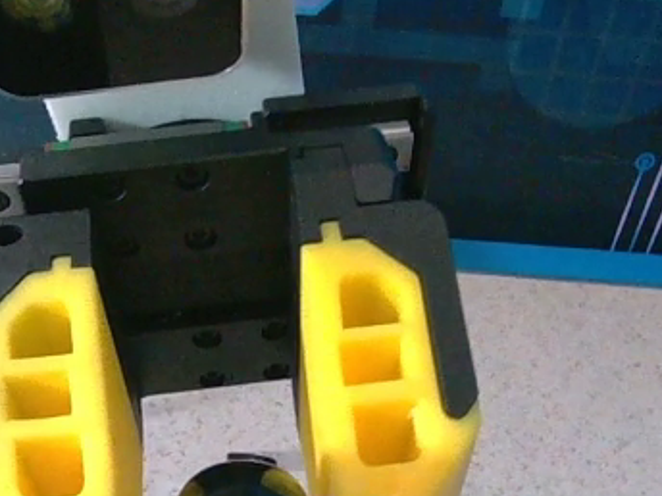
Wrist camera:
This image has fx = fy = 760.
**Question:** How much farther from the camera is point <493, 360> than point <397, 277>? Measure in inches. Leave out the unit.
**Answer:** 18.8

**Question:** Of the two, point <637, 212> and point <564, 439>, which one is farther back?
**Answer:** point <637, 212>

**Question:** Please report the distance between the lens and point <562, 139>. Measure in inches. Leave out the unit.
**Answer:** 30.0

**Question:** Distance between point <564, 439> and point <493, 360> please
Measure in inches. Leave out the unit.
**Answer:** 3.6

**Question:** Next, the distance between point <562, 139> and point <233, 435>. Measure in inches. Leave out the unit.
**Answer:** 17.7

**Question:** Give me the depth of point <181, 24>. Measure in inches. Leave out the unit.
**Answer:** 4.5

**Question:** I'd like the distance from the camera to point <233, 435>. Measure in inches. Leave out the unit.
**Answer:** 19.4

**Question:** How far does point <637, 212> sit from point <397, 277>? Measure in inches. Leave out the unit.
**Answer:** 28.9

